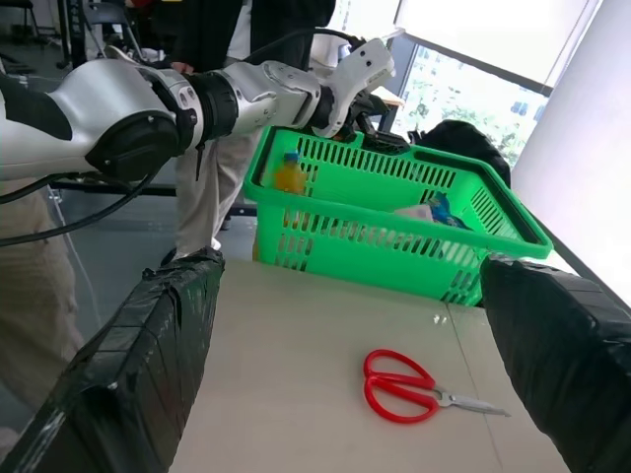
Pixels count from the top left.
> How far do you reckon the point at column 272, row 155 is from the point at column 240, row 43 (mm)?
That's roughly 437 mm.
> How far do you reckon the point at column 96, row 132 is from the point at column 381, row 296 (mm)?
That's roughly 362 mm.
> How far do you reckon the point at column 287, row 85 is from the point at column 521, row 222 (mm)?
That's roughly 377 mm.
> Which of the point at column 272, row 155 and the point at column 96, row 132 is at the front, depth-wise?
The point at column 96, row 132.
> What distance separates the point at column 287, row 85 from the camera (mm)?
376 mm, roughly.
